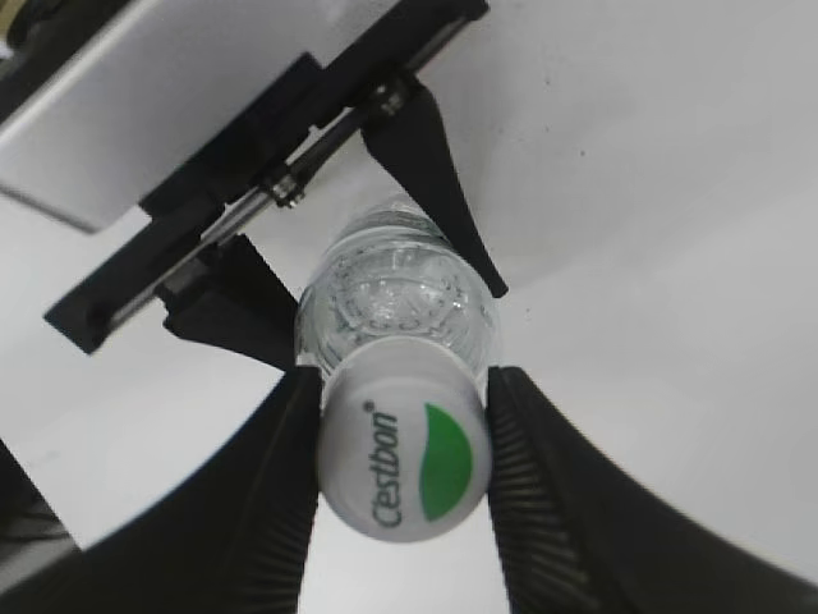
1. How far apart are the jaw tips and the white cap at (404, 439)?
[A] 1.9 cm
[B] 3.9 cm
[A]
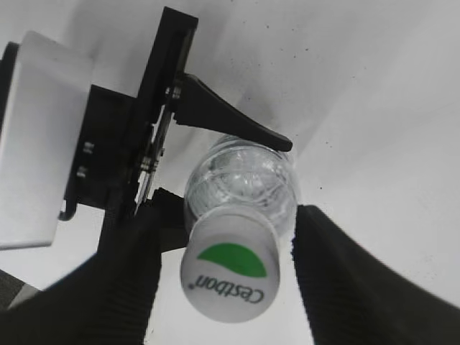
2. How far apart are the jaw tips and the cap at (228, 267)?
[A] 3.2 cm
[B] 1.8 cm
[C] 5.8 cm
[B]
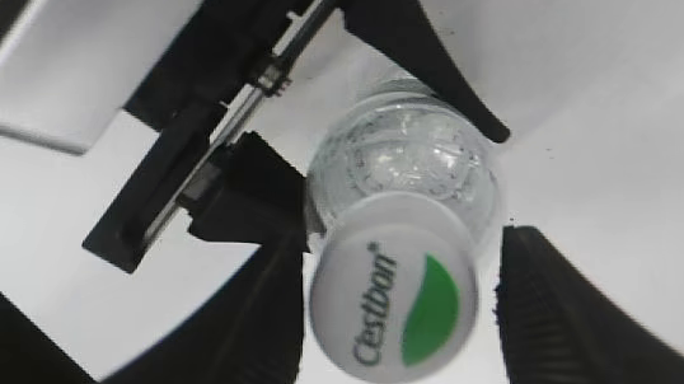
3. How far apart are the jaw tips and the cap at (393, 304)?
1.5 cm.
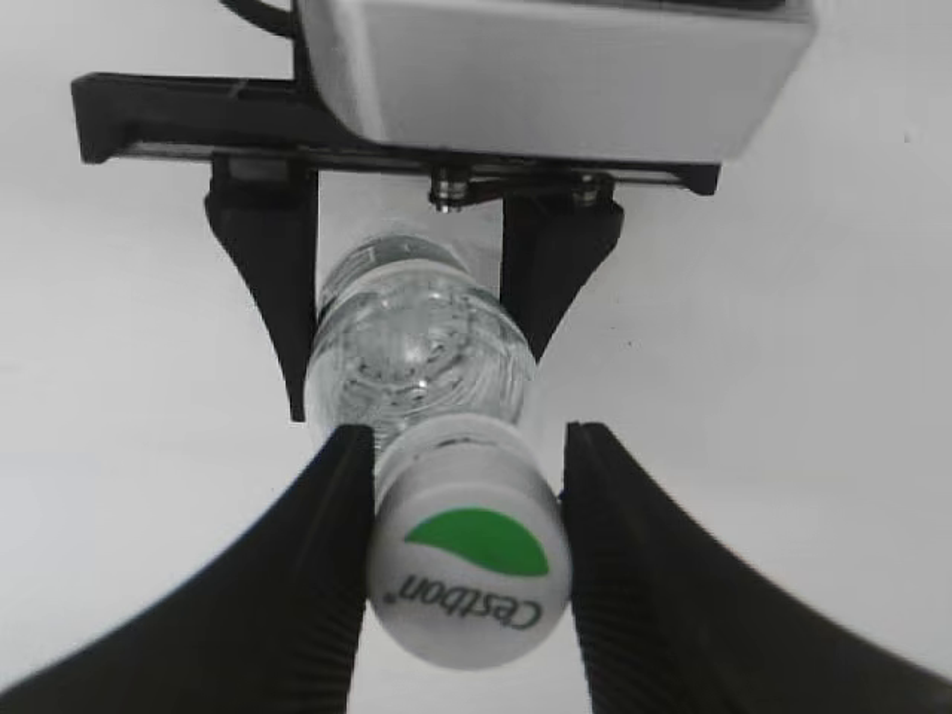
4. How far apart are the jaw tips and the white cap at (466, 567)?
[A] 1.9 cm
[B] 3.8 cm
[A]
